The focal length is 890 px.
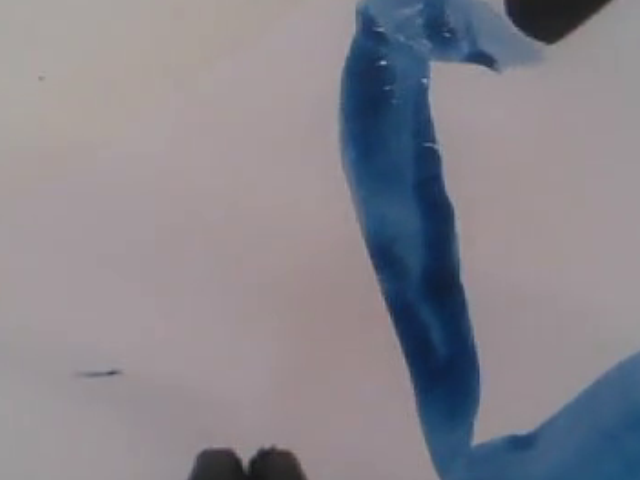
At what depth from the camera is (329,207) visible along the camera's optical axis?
0.174 m

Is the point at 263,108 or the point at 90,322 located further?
the point at 263,108

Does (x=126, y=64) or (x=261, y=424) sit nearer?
(x=261, y=424)

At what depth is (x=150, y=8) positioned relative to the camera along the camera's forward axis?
20.1 centimetres

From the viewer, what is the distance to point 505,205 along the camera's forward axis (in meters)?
0.177

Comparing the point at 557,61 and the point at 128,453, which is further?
the point at 557,61

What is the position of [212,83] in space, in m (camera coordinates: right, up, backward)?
(-0.023, 0.033, -0.190)

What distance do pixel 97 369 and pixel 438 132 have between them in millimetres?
83

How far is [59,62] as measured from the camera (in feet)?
0.625

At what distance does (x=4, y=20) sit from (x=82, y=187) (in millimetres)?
50

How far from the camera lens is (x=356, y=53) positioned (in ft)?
0.645

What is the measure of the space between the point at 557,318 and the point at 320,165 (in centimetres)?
5.3

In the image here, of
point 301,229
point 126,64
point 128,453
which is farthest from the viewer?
point 126,64

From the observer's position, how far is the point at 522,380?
0.156 m

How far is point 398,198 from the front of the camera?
0.176 m

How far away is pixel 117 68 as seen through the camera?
0.626 ft

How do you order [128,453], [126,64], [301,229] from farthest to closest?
[126,64], [301,229], [128,453]

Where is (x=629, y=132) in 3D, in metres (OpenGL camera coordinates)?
(0.062, 0.021, -0.188)

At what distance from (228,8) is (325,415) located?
99mm

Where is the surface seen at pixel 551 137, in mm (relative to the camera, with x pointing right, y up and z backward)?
(46, 20, -187)

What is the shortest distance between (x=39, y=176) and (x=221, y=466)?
3.56 inches

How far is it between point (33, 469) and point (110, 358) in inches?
0.89

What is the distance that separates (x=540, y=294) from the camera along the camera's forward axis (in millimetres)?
166
